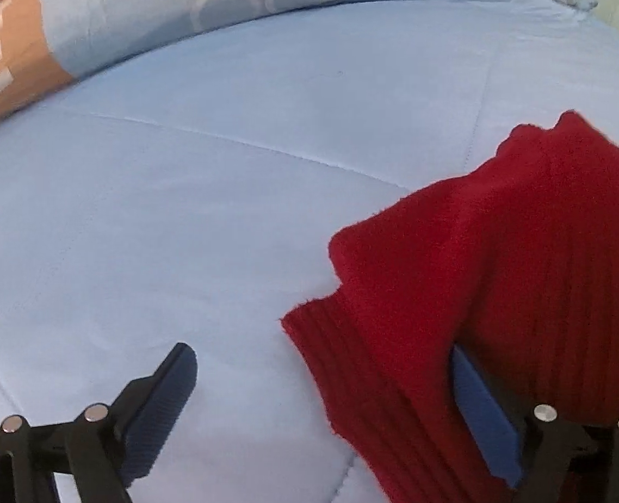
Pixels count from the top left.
From the camera, how far is the garment seen at (560, 273)? (in millimetres)
108mm
What's the depth to point (46, 237)? (in millimetres)
201mm
So how far away from us is point (381, 461) in this picture? (in millimetres)
98mm
Depth to point (353, 359), please. (in millimetres)
120mm
